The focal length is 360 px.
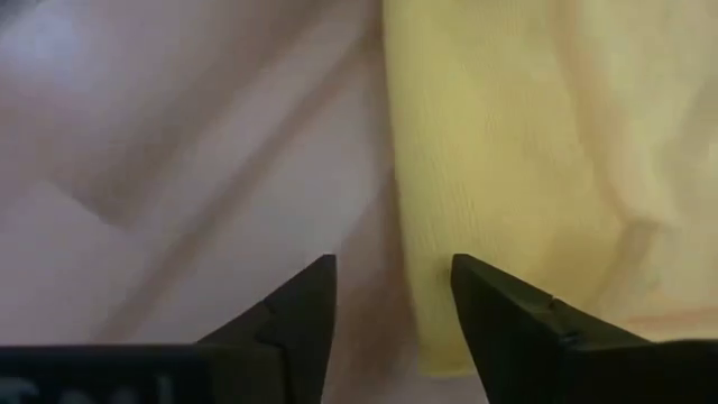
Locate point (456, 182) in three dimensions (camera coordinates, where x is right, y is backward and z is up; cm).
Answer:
(3.6, -13.6, 0.8)

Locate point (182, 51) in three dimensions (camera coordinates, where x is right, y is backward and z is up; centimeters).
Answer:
(-6.5, -13.4, 5.6)

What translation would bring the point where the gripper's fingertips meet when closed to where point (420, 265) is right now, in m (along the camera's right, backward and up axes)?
(0.011, -0.018, -0.003)

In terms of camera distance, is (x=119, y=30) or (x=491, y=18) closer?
(x=119, y=30)

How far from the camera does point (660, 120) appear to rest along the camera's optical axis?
16.0 cm

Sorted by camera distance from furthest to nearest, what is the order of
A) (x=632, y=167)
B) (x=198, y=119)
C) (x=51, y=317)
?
(x=632, y=167)
(x=198, y=119)
(x=51, y=317)

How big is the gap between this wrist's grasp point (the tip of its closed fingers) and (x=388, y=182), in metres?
0.038

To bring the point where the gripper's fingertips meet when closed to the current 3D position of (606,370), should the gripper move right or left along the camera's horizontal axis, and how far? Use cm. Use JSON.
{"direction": "right", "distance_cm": 2.5}

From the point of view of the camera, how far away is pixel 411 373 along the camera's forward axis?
12.1 centimetres

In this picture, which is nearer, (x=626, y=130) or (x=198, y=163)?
(x=198, y=163)

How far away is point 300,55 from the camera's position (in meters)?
0.142

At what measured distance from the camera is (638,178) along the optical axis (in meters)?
0.149

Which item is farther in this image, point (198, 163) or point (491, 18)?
point (491, 18)

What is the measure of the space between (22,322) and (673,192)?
238mm

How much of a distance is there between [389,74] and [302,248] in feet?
0.247

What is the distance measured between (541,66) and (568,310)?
120mm

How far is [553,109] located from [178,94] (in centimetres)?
14.6

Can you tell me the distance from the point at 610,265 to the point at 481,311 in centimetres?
8.0

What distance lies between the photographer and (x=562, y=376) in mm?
62

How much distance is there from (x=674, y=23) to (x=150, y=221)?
24.9 centimetres

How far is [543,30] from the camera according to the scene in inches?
6.14

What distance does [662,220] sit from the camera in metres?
0.147

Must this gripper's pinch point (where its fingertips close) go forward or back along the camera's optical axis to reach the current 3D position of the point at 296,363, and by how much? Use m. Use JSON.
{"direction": "back", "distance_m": 0.035}

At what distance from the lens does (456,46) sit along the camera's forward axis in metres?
0.148

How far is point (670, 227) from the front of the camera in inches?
5.81

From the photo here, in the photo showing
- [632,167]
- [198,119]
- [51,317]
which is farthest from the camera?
[632,167]

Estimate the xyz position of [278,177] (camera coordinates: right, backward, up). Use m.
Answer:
(-0.028, -0.128, 0.009)
